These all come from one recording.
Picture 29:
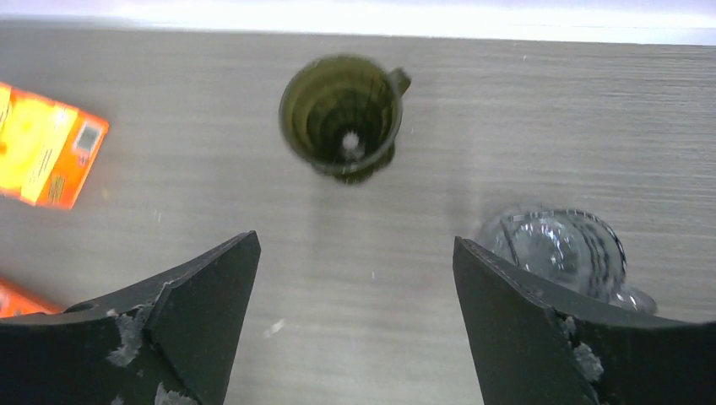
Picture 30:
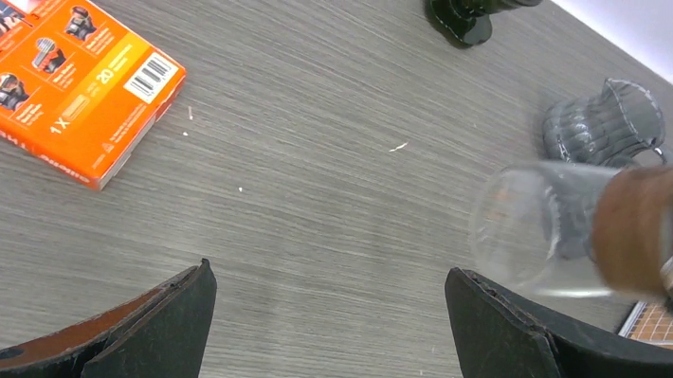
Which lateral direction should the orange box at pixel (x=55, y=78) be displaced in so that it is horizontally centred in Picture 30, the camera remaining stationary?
right

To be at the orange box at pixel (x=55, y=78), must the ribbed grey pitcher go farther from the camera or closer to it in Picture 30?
closer

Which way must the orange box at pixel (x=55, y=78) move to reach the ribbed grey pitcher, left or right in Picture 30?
right

